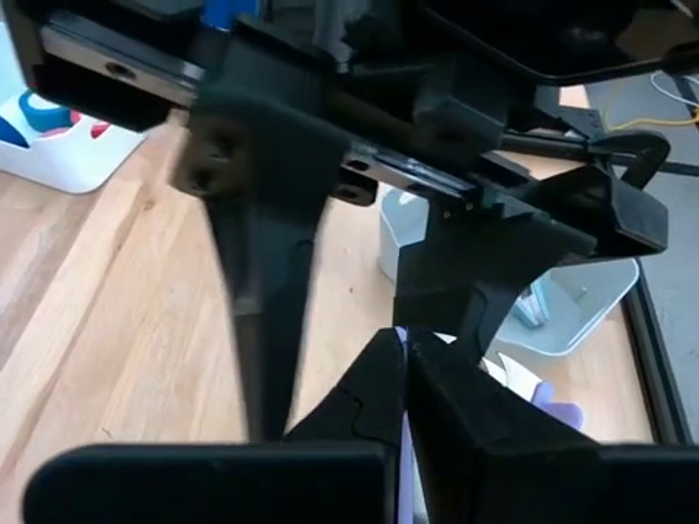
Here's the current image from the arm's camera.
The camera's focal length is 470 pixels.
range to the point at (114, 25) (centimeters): 10.2
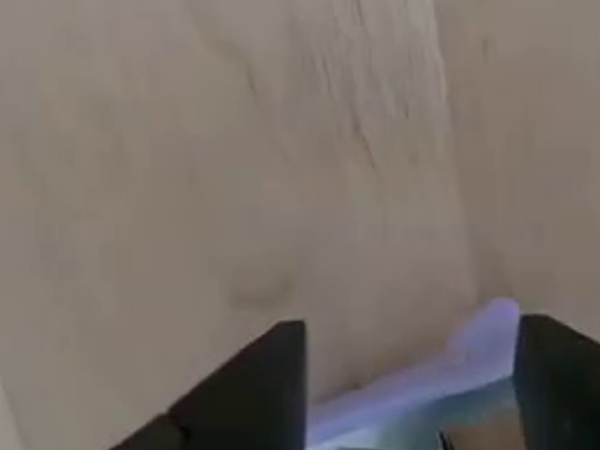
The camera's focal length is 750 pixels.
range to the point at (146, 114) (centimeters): 13.7
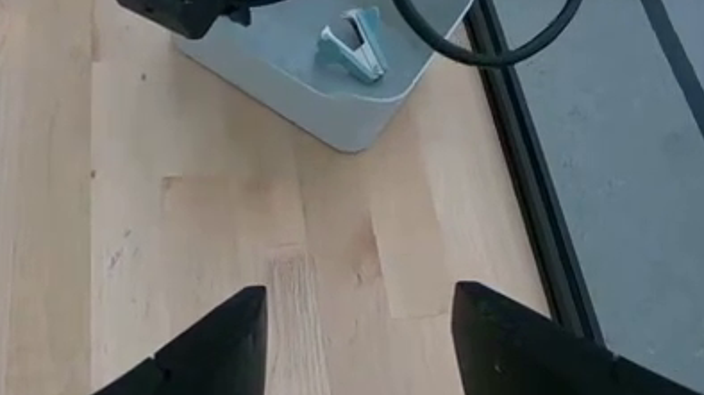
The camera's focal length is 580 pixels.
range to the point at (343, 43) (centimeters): 43.2
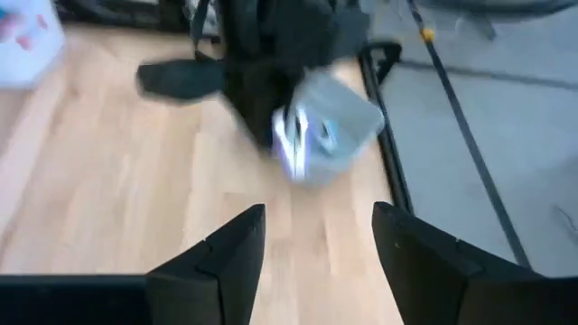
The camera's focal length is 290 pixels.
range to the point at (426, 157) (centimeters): 161.3
